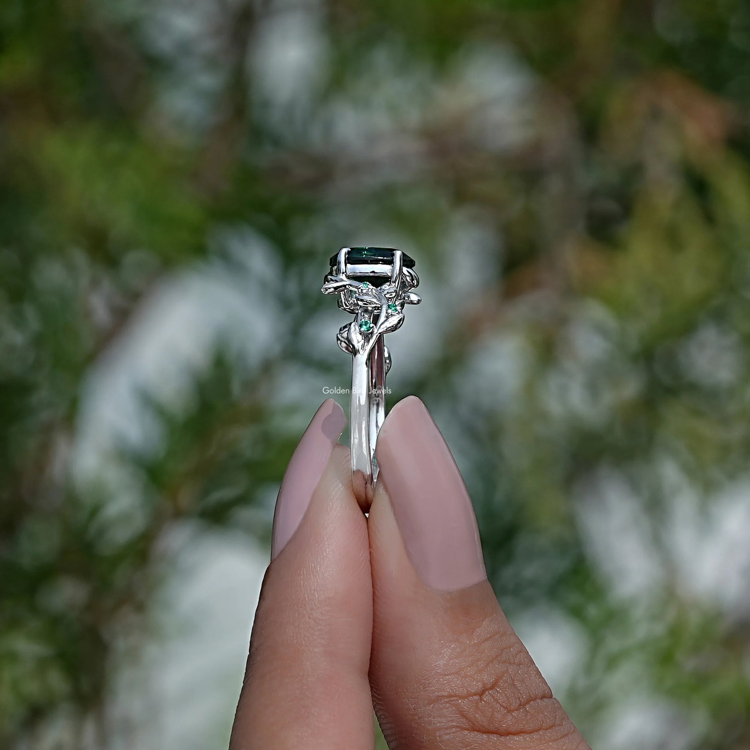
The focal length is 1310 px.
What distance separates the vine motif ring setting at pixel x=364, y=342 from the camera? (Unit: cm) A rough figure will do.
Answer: Its depth is about 13 centimetres.
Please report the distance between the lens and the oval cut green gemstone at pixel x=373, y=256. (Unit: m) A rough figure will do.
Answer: Roughly 0.13 metres.
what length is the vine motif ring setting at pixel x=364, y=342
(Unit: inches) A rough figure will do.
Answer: Around 1 inch long.
